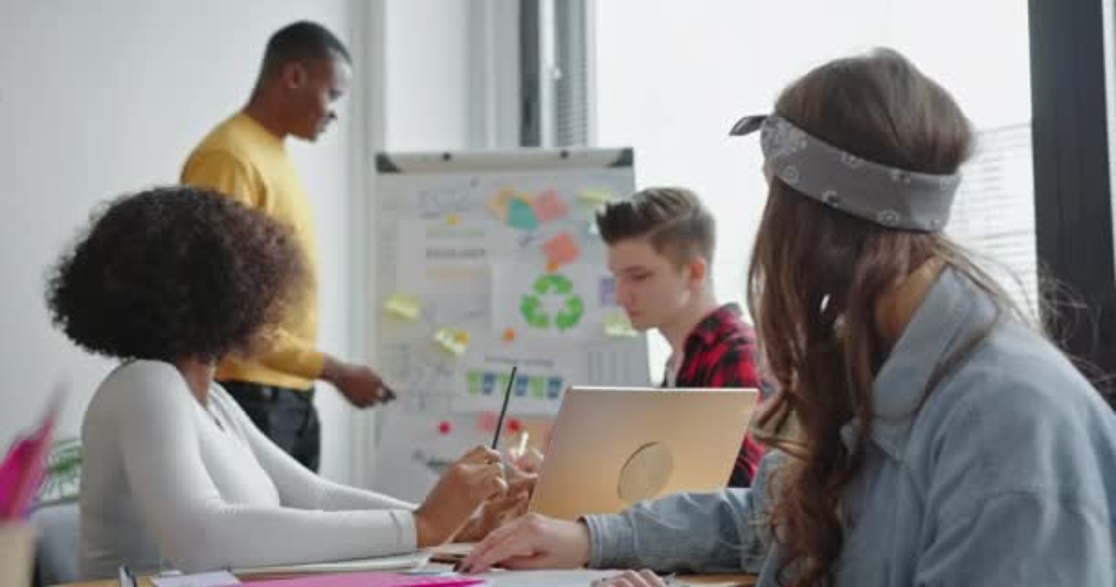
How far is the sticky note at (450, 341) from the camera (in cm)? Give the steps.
Opposite edges: (433, 339), (468, 339)
Physical size ≈ 9.4 cm
Size in the image = 468 - 433 = 35 px
Focal length ≈ 1300 px
Distance from the camera = focal length × physical size / size in the image = 1300 × 9.4 / 35 = 349.1 cm
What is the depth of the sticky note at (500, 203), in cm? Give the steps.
Opposite edges: (510, 186), (498, 219)
Physical size ≈ 9.3 cm
Size in the image = √((510 - 498)² + (219 - 186)²) = 35 px
Distance from the camera = focal length × physical size / size in the image = 1300 × 9.3 / 35 = 345.4 cm
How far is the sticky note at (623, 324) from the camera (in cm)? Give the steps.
Opposite edges: (603, 332), (637, 332)
Physical size ≈ 8.6 cm
Size in the image = 637 - 603 = 34 px
Distance from the camera = focal length × physical size / size in the image = 1300 × 8.6 / 34 = 328.8 cm
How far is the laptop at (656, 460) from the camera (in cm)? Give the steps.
Opposite edges: (528, 510), (757, 391)
Physical size ≈ 32.8 cm
Size in the image = √((757 - 528)² + (510 - 391)²) = 258 px
Distance from the camera = focal length × physical size / size in the image = 1300 × 32.8 / 258 = 165.3 cm
